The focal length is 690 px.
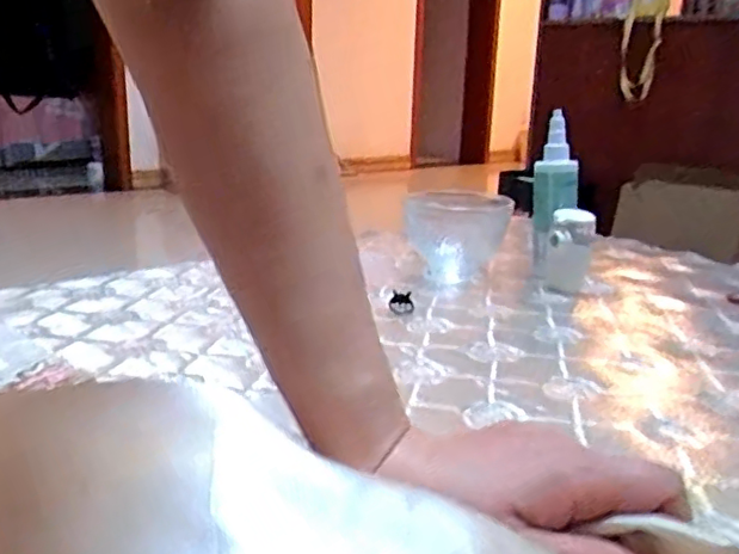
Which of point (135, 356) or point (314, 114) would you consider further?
point (135, 356)

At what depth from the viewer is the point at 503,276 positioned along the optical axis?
662 mm

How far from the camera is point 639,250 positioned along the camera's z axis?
775mm

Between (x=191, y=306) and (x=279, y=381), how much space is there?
0.882ft

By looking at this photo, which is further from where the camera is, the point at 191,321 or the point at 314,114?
the point at 191,321

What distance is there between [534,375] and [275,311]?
0.678ft

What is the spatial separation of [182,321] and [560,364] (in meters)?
0.268

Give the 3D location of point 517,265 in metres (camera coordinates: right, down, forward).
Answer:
(0.143, -0.011, 0.665)

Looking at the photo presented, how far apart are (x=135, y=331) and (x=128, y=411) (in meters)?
0.241

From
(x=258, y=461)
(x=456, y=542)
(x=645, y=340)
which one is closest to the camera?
(x=456, y=542)

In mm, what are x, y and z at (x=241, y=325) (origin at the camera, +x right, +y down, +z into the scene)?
(-92, 35, 493)

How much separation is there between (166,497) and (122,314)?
1.087ft

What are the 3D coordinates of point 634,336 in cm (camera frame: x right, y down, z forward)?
(18.9, 4.2, 49.1)

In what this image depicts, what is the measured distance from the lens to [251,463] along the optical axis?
0.226 meters

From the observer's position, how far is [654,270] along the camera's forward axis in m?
0.699

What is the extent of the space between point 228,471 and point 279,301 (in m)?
0.082

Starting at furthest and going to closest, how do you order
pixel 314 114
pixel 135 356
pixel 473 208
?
pixel 473 208
pixel 135 356
pixel 314 114

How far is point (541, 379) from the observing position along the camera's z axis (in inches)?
16.68

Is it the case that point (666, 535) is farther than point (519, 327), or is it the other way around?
point (519, 327)

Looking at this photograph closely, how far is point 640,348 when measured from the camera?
48.1cm

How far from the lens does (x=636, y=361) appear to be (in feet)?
1.495

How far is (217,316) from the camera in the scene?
51.0 cm

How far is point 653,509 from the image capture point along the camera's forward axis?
236 millimetres
